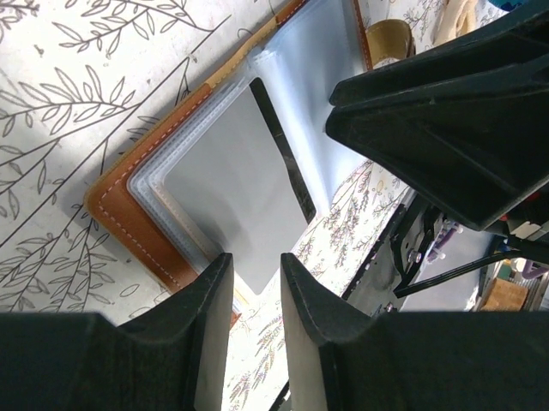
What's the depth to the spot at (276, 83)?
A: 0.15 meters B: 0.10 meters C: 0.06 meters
A
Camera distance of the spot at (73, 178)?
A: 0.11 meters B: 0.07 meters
A
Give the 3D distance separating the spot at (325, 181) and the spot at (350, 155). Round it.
0.03 meters
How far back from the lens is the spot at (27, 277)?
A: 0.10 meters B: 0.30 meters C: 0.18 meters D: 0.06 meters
A
